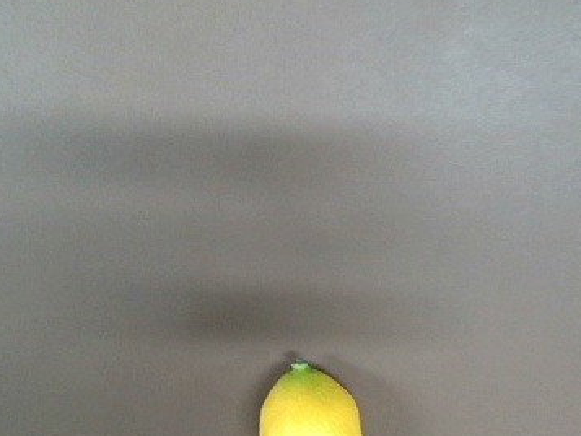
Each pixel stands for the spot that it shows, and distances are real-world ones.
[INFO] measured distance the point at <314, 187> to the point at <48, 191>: 15.7 cm
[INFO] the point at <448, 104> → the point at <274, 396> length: 18.8 cm
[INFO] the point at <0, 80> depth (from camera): 38.1 cm
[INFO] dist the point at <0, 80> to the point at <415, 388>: 29.8 cm
